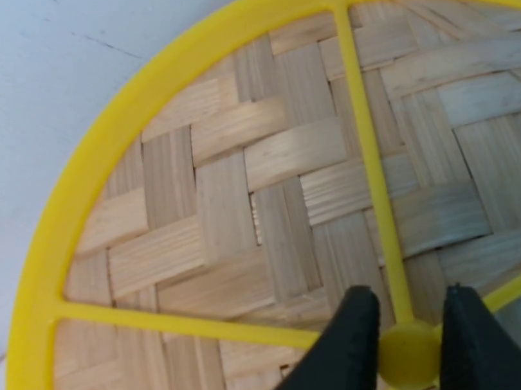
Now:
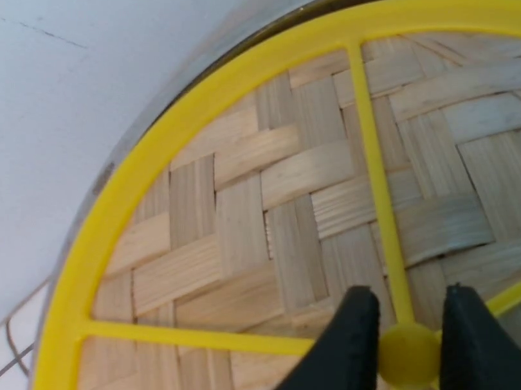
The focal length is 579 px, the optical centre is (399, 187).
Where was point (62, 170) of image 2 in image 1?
hidden
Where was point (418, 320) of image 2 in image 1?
moved
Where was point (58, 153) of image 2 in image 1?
hidden
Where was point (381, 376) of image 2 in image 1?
on the gripper
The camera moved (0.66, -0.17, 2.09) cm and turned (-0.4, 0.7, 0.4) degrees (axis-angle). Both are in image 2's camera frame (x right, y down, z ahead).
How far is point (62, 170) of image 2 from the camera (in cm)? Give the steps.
Match in image 1: hidden, so can't triangulate
Depth ≈ 25.8 cm
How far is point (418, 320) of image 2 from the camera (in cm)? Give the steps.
Match in image 1: it moved, so can't triangulate
Depth ≈ 13.1 cm
